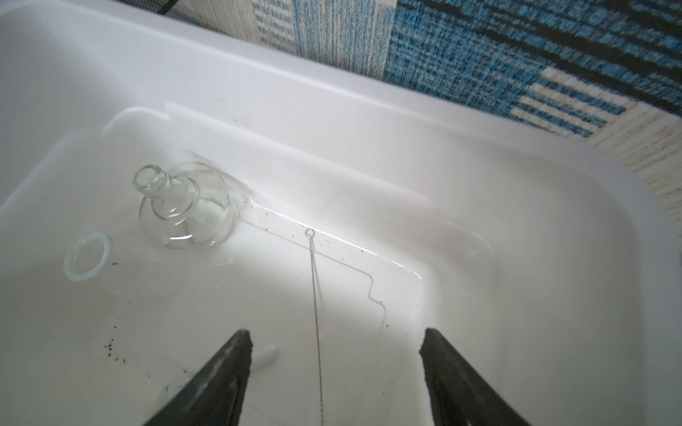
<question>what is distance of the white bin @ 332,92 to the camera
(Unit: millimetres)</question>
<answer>Seen from the camera, the white bin @ 332,92 lies at a depth of 106 mm.</answer>
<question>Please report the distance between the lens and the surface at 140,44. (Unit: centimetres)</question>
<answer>In camera coordinates, the surface at 140,44 has a depth of 13.4 cm.</answer>
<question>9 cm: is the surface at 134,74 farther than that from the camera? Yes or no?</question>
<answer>yes</answer>
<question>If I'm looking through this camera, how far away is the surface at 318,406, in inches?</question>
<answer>The z-distance from the camera to the surface at 318,406 is 8.1 in.</answer>
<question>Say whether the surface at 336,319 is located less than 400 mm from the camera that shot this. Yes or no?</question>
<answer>yes</answer>
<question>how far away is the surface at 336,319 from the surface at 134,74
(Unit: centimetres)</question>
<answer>Straight-line distance, the surface at 134,74 to the surface at 336,319: 23.2 cm.</answer>
